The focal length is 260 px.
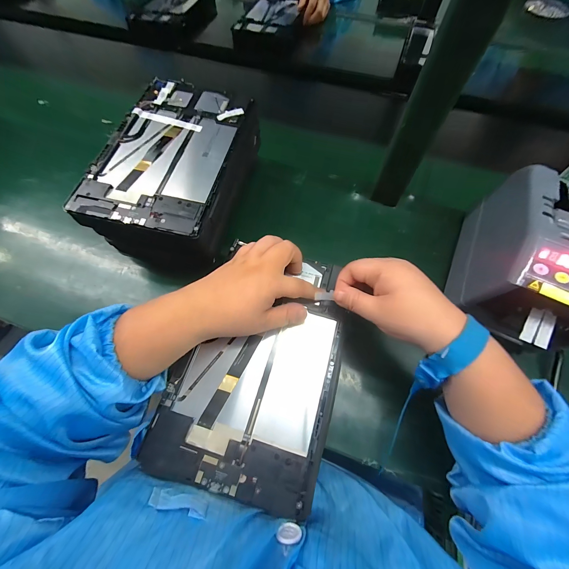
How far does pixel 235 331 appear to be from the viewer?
24.0 cm

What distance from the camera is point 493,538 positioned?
0.587ft

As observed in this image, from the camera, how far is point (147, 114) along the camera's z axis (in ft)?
1.101

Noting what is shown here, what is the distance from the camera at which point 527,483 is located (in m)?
0.176

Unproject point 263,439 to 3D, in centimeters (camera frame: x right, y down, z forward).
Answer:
(-1.8, 13.9, 23.1)

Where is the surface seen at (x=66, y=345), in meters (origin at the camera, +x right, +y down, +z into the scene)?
(-0.167, 0.047, 0.198)

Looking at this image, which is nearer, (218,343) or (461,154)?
(218,343)

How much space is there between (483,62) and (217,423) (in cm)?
139.9

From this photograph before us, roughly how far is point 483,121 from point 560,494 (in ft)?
4.239

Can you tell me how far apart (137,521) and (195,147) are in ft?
1.153

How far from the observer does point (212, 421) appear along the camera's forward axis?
23.5 cm

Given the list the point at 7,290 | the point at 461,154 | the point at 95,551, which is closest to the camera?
the point at 95,551

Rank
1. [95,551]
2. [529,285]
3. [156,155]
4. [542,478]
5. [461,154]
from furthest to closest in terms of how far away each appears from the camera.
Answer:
1. [461,154]
2. [156,155]
3. [529,285]
4. [542,478]
5. [95,551]

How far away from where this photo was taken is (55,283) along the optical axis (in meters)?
0.352

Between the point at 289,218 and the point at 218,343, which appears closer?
the point at 218,343

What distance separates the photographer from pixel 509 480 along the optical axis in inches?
7.10

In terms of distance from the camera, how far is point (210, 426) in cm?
23.3

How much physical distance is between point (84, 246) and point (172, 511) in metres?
0.359

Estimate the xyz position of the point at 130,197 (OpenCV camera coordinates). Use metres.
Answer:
(-0.167, -0.095, 0.281)

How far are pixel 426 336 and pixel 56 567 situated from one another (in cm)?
25.7

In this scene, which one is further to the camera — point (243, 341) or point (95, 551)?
point (243, 341)

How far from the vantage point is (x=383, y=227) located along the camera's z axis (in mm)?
389

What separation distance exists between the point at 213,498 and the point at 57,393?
140 millimetres
